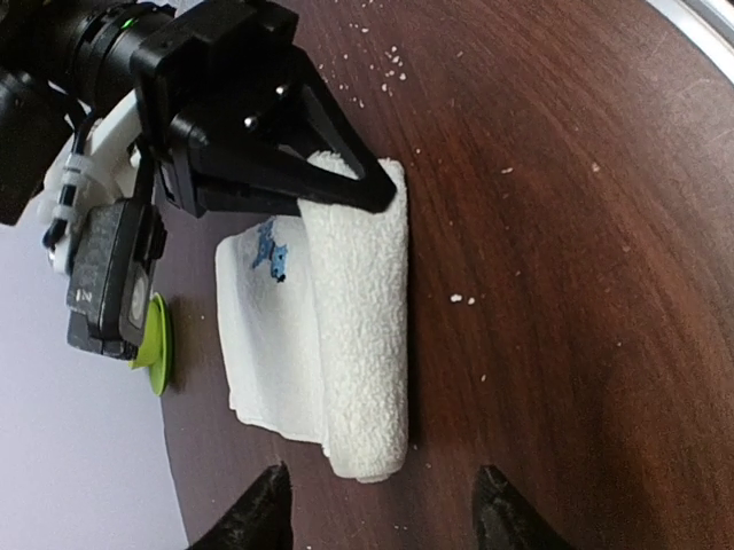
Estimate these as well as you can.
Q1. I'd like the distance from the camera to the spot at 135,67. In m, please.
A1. roughly 0.093 m

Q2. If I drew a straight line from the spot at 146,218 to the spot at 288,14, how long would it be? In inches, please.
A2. roughly 3.7 in

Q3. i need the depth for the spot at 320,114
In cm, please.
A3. roughly 14.7 cm

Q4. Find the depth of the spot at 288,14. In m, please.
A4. roughly 0.122 m

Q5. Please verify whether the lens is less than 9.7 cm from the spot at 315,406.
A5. no

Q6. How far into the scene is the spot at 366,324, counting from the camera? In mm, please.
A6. roughly 137 mm

